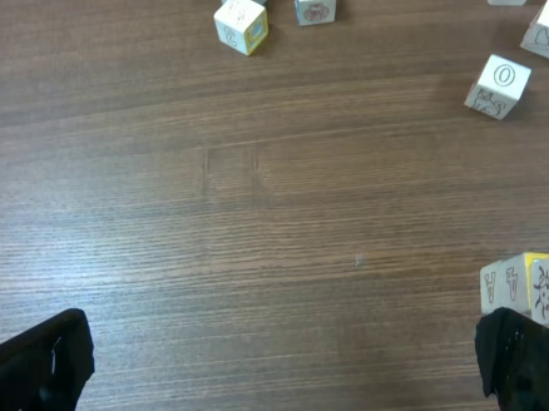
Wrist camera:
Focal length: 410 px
does the gripper need to shift left to line up with the pale cube near [495, 93] no
how much further forward from fingertips to the pale cube near [495, 93]
In metres, please. 0.215 m
